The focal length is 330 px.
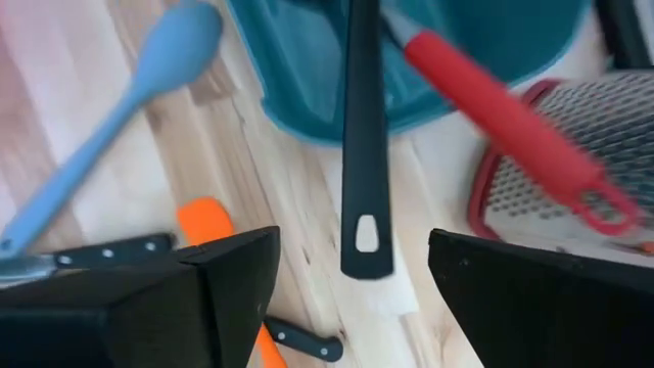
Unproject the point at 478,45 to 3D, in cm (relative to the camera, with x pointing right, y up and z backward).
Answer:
(11.7, 10.8, -25.4)

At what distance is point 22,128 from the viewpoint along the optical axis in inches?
11.28

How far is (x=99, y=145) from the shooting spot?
0.916ft

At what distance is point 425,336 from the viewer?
0.977 feet

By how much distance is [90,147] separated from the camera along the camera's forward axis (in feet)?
0.911

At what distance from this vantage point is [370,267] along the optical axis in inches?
5.75

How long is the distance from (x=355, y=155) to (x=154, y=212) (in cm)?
21.4

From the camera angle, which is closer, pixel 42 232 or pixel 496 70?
pixel 496 70

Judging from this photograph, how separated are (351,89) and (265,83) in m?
0.059

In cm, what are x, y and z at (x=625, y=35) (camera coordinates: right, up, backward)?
(25.4, 12.8, -28.0)

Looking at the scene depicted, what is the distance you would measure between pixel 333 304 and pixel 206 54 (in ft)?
0.804

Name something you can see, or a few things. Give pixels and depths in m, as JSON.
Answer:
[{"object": "black ladle", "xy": [360, 133], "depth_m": 0.163}, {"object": "red spoon", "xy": [491, 107], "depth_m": 0.144}]

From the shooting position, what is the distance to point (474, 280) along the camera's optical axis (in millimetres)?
79

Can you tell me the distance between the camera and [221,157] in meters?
0.290

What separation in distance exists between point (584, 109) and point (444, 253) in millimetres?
198

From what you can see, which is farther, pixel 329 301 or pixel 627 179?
pixel 329 301

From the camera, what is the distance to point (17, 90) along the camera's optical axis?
0.285 meters
